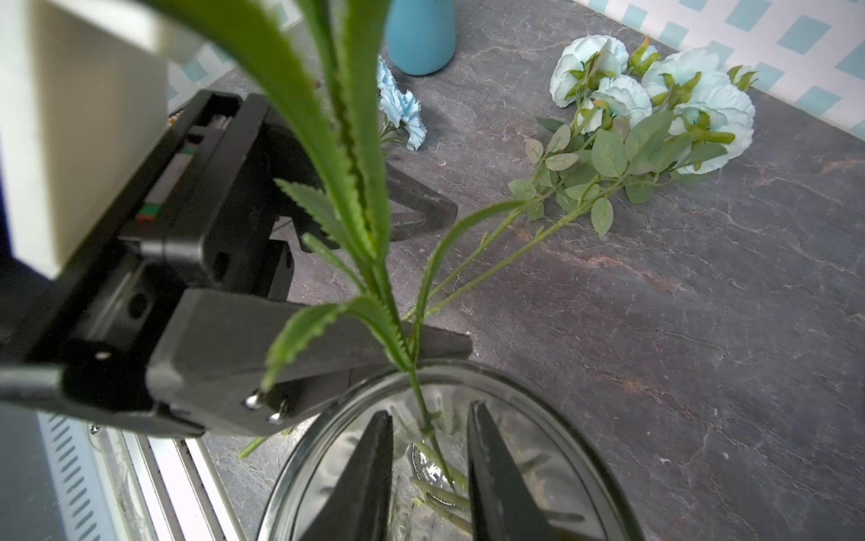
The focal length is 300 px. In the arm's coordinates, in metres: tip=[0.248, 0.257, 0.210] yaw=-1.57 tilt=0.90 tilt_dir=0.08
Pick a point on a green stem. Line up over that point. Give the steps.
Green stem: at (617, 185)
Where the gripper would land: (448, 421)
Error right in the picture ≈ 0.171 m
Error up in the picture ≈ 0.194 m
Picture right, in the arm's axes = (cos(yaw), sin(yaw)) = (cos(-1.57), sin(-1.57)) = (0.001, -1.000)
Picture up, in the arm's axes = (-sin(yaw), cos(yaw)) = (1.000, 0.001)
Move = error right × picture right + error up × picture up = 0.171 × (0.001, -1.000) + 0.194 × (1.000, 0.001) = (0.194, -0.171) m
New position = tip + move = (0.248, 0.257) + (0.194, -0.171) = (0.442, 0.086) m
Distance to move = √(0.194² + (-0.171)²) = 0.259 m
Lined up before moving (within 0.02 m)? 0.259 ≥ 0.02, so no
